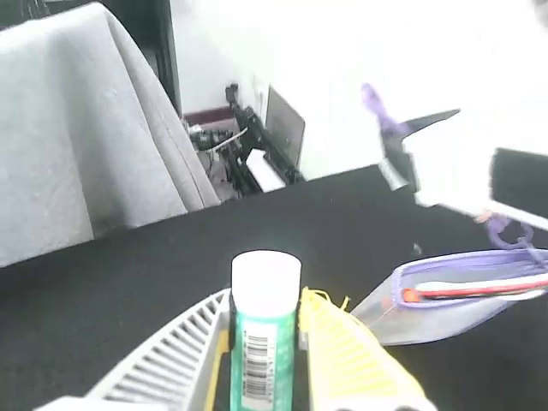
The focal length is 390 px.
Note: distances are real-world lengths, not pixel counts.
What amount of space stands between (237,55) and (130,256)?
146.0 centimetres

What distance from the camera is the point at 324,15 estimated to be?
3.720 feet

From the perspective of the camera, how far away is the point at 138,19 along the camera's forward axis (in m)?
1.705

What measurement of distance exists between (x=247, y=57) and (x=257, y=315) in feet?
5.565

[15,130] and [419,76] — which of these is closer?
[15,130]

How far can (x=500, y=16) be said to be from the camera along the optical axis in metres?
0.682

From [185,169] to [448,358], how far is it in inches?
18.83

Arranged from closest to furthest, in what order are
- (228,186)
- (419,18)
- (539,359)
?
(539,359) → (419,18) → (228,186)

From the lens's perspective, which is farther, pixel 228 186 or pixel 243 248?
pixel 228 186

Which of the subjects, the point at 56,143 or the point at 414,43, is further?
the point at 414,43

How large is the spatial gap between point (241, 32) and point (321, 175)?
0.759m

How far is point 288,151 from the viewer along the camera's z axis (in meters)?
1.532

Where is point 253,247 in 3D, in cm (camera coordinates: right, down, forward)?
(-1.7, 6.2, 52.9)

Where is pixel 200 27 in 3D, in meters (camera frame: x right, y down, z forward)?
(-0.290, -0.783, 1.763)

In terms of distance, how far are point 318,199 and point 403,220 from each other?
13.1 centimetres

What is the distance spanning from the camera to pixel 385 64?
3.153 feet

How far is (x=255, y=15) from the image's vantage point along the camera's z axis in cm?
151.7

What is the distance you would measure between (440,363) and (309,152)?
103.3 centimetres

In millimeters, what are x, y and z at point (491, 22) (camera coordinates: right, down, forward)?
(406, -322, 701)

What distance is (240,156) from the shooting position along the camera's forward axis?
1667 mm

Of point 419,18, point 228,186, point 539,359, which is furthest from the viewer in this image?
point 228,186

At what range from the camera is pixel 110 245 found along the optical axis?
1.712ft

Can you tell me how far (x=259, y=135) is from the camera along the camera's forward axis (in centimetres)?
162.9
